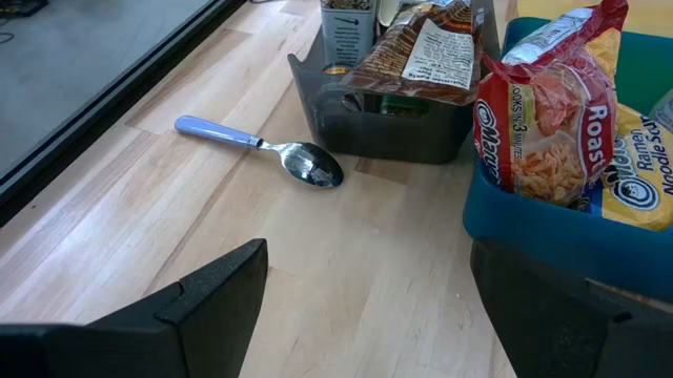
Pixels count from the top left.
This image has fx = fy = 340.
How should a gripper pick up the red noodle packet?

Gently, without crushing the noodles or tearing the wrapper

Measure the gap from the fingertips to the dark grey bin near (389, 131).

Approximately 0.151m

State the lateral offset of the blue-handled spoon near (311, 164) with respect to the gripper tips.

0.032m left

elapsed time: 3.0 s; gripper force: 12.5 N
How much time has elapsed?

The elapsed time is 3.0 s.

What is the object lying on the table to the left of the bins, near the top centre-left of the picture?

It is a metal spoon with a light blue handle.

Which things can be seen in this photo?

Spoon, dark grey bin, blue bin, food packets, wooden table, gripper fingers

